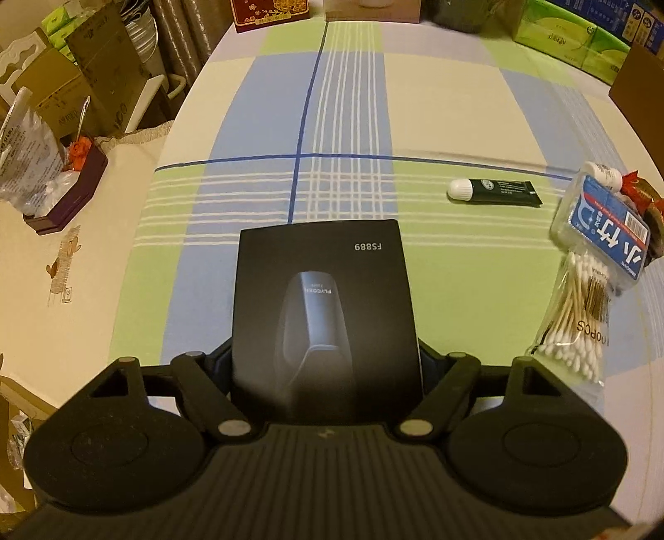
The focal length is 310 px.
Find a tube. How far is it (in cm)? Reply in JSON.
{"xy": [494, 192], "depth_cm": 19.4}
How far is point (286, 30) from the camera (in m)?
0.324
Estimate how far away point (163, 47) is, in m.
1.012
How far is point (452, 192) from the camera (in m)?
0.199
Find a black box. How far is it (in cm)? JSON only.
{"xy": [326, 347], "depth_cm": 11.8}
